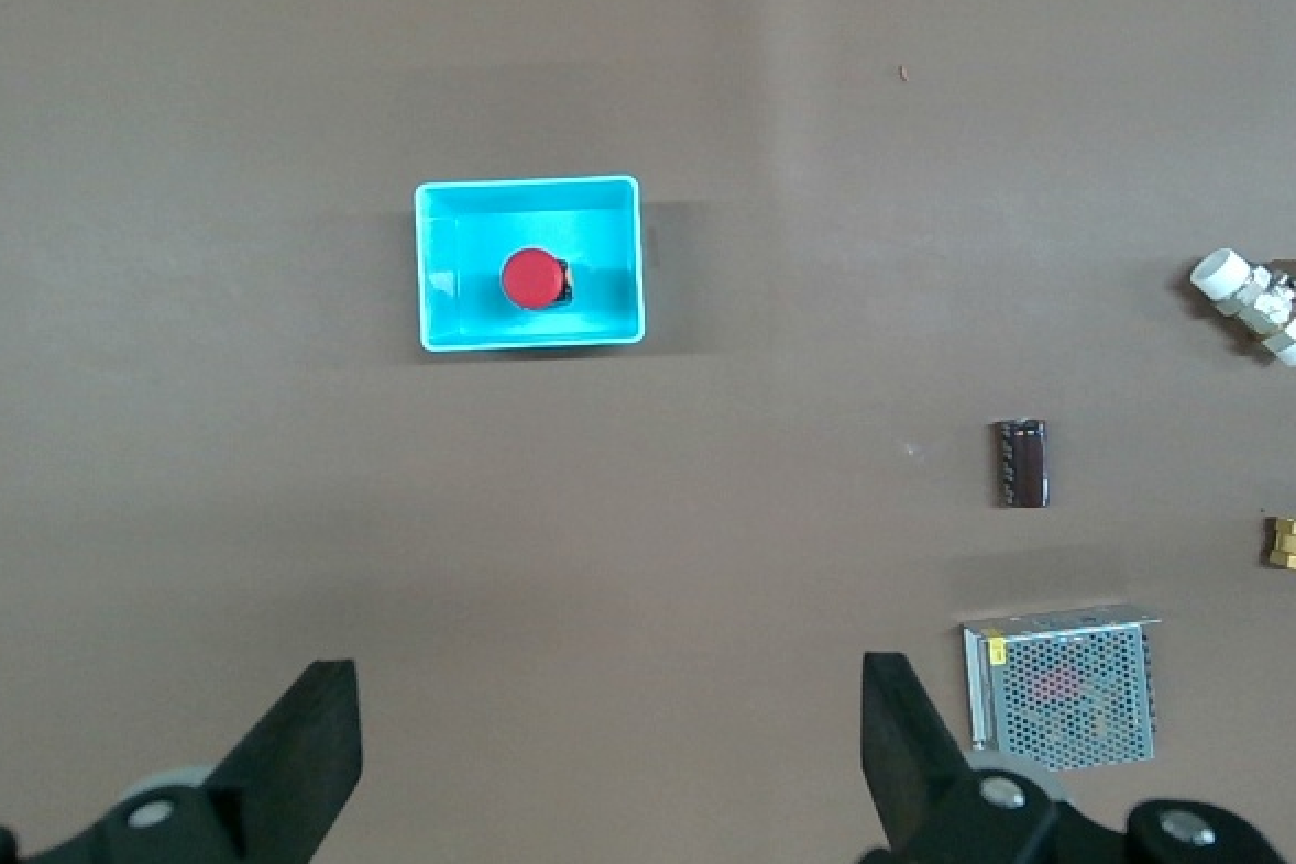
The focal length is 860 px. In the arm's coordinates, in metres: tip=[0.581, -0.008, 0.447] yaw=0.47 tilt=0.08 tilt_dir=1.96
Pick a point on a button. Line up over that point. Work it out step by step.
Button: at (533, 275)
Where the gripper would land: (653, 433)
Offset right in the picture ≈ -0.073 m
Offset up in the picture ≈ 0.109 m
Picture right, in the arm's axes = (cos(yaw), sin(yaw)) = (cos(0.47), sin(0.47)) = (0.892, 0.453)
Picture up, in the arm's axes = (-sin(yaw), cos(yaw)) = (-0.453, 0.892)
Move = offset right × picture right + offset up × picture up = -0.073 × (0.892, 0.453) + 0.109 × (-0.453, 0.892) = (-0.114, 0.064) m
Goal = tip + move = (0.581, -0.008) + (-0.114, 0.064) = (0.467, 0.056) m
Distance to move = √((-0.114)² + 0.064²) = 0.131 m
Lined up before the move (within 0.02 m)? 0.131 ≥ 0.02, so no
